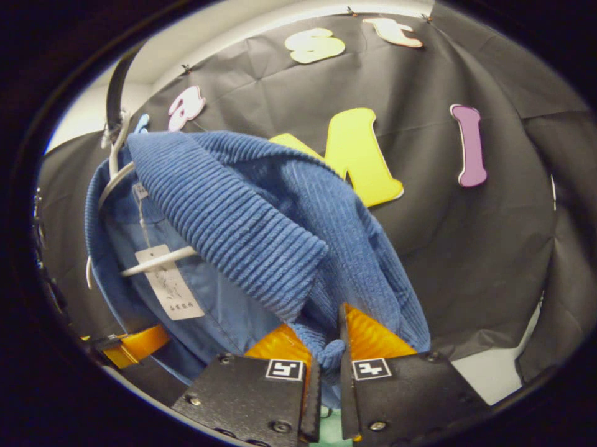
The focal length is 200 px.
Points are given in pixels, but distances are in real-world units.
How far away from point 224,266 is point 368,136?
50.5 centimetres

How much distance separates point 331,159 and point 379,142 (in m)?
0.14

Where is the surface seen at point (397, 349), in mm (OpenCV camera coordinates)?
(46, 73, 71)

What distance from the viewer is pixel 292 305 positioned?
9.4 cm

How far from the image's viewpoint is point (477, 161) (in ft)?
1.22

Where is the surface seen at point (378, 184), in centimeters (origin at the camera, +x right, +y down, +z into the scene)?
(20.3, -11.6, 47.5)

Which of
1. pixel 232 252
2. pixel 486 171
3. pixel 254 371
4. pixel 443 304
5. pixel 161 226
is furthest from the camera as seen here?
pixel 443 304

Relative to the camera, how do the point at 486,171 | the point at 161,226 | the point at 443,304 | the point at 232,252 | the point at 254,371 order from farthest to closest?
1. the point at 443,304
2. the point at 486,171
3. the point at 161,226
4. the point at 232,252
5. the point at 254,371

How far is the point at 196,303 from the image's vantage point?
6.83 inches

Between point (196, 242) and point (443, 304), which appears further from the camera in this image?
point (443, 304)

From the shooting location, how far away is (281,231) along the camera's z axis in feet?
0.32

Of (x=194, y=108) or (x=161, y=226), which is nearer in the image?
(x=161, y=226)

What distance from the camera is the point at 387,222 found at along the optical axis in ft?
1.63

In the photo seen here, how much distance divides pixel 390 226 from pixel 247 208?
0.49 m

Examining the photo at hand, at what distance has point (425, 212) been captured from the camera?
0.46 m

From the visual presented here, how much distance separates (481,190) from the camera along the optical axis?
0.40 metres

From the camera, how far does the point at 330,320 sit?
11.6 cm

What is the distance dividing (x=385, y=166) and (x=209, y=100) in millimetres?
677

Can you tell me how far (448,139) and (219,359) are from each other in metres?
0.64

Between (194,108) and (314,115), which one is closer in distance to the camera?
(314,115)

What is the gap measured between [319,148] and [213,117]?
0.42m

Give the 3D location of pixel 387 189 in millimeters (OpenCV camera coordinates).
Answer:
(226, -103, 473)

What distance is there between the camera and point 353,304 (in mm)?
124
